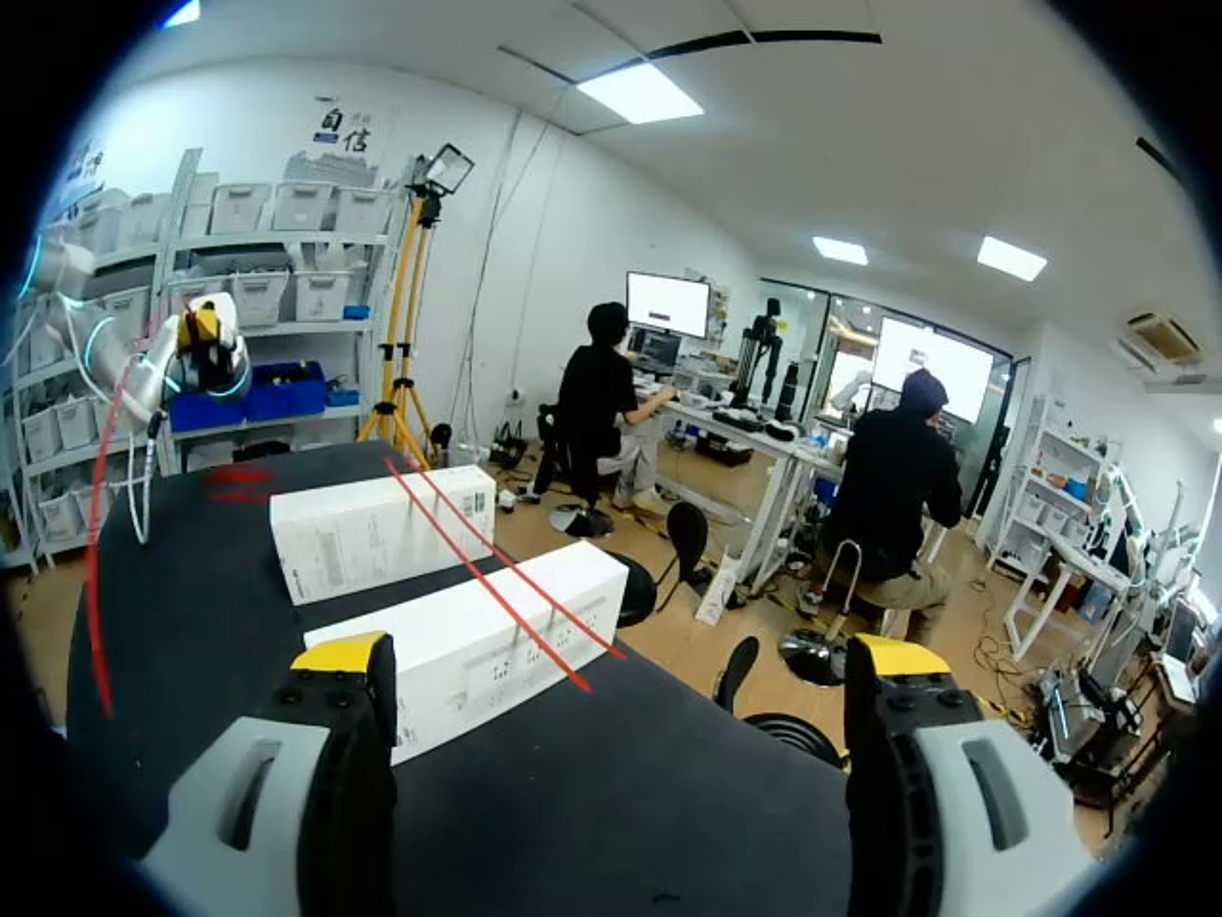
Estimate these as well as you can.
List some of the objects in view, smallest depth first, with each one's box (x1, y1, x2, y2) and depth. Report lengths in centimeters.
white cardboard box: [304, 541, 628, 764], 23.9 cm
white cardboard box: [269, 466, 495, 606], 35.6 cm
black chair: [712, 636, 848, 770], 74.4 cm
white storage bin: [336, 187, 393, 235], 126.9 cm
white storage bin: [296, 271, 349, 321], 127.0 cm
white desk: [659, 401, 844, 596], 168.7 cm
yellow tripod: [357, 191, 439, 470], 180.1 cm
computer monitor: [626, 271, 712, 338], 233.8 cm

